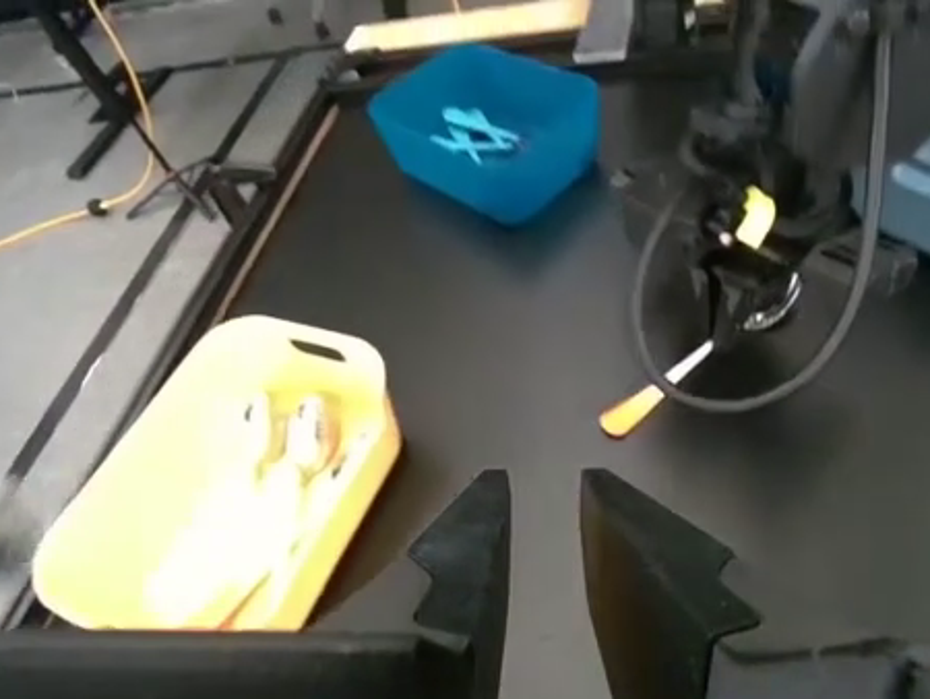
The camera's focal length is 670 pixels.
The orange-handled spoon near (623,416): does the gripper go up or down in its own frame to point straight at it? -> down
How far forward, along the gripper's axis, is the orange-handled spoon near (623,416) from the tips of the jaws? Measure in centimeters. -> 28.8 centimeters
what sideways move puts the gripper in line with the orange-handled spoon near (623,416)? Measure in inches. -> 3.1 inches to the right
